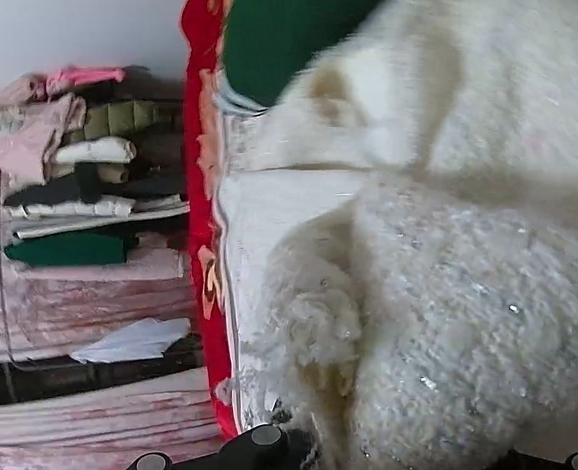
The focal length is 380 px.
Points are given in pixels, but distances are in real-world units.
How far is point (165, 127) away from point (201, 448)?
1745 millimetres

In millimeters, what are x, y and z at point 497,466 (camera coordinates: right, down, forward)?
(41, 48, 58)

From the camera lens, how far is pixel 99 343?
1.586 meters

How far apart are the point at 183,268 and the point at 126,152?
2.135 ft

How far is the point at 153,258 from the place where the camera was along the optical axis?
181.5 cm

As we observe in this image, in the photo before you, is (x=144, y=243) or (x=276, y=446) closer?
(x=276, y=446)

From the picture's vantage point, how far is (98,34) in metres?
1.202

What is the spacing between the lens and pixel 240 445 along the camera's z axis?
74 millimetres

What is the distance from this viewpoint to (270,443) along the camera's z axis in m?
0.073

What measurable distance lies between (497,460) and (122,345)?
1806mm

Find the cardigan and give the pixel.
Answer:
(493,290)

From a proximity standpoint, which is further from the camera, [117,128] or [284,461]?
[117,128]

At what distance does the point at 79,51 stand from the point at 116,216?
72.7 cm

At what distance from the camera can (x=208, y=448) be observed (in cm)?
185.6

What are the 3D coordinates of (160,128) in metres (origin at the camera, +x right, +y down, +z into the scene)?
(-0.722, -0.578, 1.939)

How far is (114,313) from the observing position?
66.78 inches

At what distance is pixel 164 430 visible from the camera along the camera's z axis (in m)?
1.778
